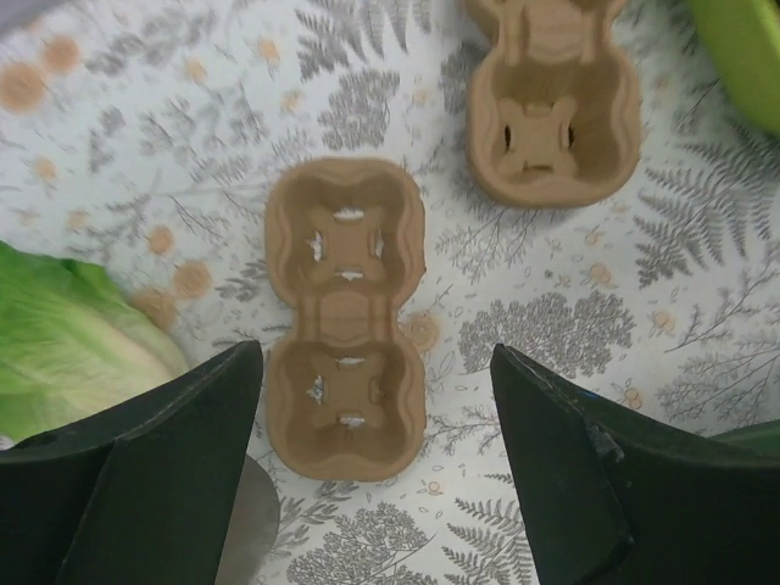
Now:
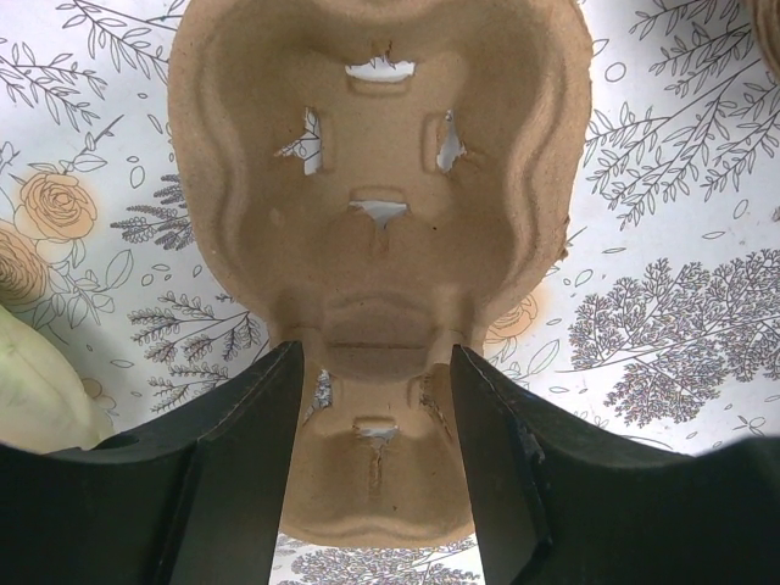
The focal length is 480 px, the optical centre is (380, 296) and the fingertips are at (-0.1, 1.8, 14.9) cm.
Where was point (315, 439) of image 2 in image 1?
[312, 429]
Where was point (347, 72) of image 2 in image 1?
[334, 215]
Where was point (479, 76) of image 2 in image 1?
[388, 211]
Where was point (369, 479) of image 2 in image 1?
[345, 440]
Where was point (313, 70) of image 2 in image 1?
[320, 214]
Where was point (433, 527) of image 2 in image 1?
[382, 463]
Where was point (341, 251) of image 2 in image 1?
[330, 287]
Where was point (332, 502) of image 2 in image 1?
[320, 454]
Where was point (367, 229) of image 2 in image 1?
[342, 278]
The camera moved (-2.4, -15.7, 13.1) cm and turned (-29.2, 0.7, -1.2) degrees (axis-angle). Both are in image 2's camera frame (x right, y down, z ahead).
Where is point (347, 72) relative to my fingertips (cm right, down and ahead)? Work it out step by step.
Same point in image 1: (334, 215)
Lens distortion: small
Without the rotation = (334, 215) rotated by (29.2, -0.7, 1.2) degrees = (320, -91)
Parallax in y = -91 - 72 = -163 px
Pixels from centre = -91 - 296 = -387 px
Depth = (focal length * move down - pixels from centre * move ahead) / parallax = (480 * (-15.7) - (-387) * 13.1) / (-163) = (-7536 - (-5069.7)) / (-163) = -2466.3 / (-163) = 15.1 cm
Right of the camera = (x - centre x) * depth / focal length = (347 - 380) * 15.1 / 480 = -1.0 cm
Down from the camera = (y - centre y) * depth / focal length = (72 - 296) * 15.1 / 480 = -7.0 cm
Offset = (right, down, depth) - fingertips = (-1.0, -7.0, 15.1) - (-0.1, 1.8, 14.9) = (-0.9, -8.8, 0.2) cm
Would closing now pinch that exact spot? no
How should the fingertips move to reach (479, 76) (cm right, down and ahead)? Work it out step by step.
Same point in image 1: (388, 211)
Lens distortion: small
Without the rotation = (388, 211) rotated by (29.2, -0.7, 1.2) degrees = (389, -96)
Parallax in y = -96 - 76 = -172 px
Pixels from centre = -96 - 296 = -392 px
Depth = (focal length * move down - pixels from centre * move ahead) / parallax = (480 * (-15.7) - (-392) * 13.1) / (-172) = (-7536 - (-5135.2)) / (-172) = -2400.8 / (-172) = 14.0 cm
Right of the camera = (x - centre x) * depth / focal length = (479 - 380) * 14.0 / 480 = 2.9 cm
Down from the camera = (y - centre y) * depth / focal length = (76 - 296) * 14.0 / 480 = -6.4 cm
Offset = (right, down, depth) - fingertips = (2.9, -6.4, 14.0) - (-0.1, 1.8, 14.9) = (3.0, -8.2, -0.9) cm
Would closing now pinch that exact spot? no
